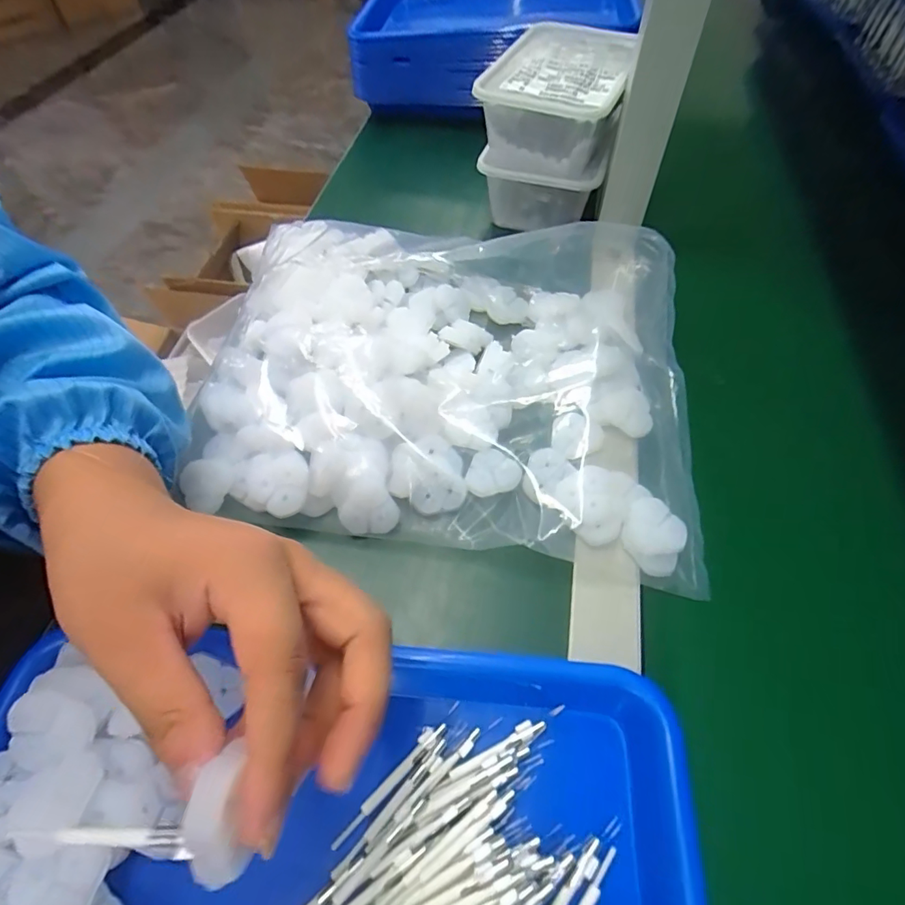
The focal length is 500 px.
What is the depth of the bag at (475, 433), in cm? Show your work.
Endpoints: (196, 397), (693, 485)
Actual size ≈ 37.1 cm
Apparent size = √((693 − 196)² + (485 − 397)²) = 505 px
Distance = focal length × actual size / apparent size = 500 × 37.1 / 505 = 36.7 cm
